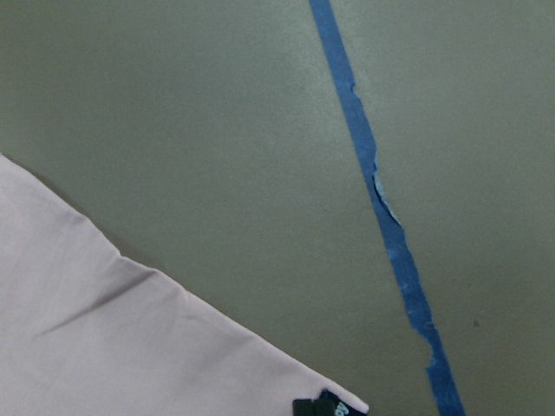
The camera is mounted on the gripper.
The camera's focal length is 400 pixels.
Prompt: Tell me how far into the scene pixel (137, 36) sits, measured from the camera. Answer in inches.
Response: 8.5 inches

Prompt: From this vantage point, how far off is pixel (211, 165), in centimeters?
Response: 19.7 centimeters

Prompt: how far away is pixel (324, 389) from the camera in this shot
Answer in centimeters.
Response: 17.1 centimeters

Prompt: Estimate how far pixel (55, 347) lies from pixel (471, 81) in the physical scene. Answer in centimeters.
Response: 23.3 centimeters

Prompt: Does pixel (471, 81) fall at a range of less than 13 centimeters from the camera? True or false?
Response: false

